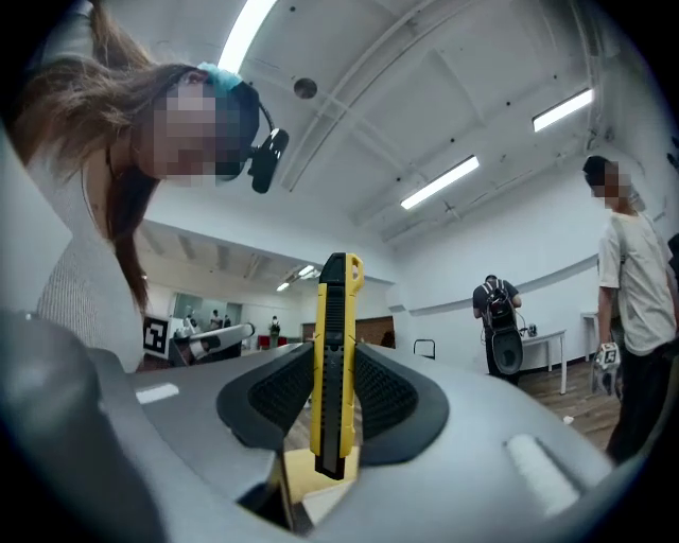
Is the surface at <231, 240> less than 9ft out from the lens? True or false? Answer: True.
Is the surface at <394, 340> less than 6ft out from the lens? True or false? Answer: False.
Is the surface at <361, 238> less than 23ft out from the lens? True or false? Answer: True.
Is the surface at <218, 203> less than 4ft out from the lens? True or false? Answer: False.
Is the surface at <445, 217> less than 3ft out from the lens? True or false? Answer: False.
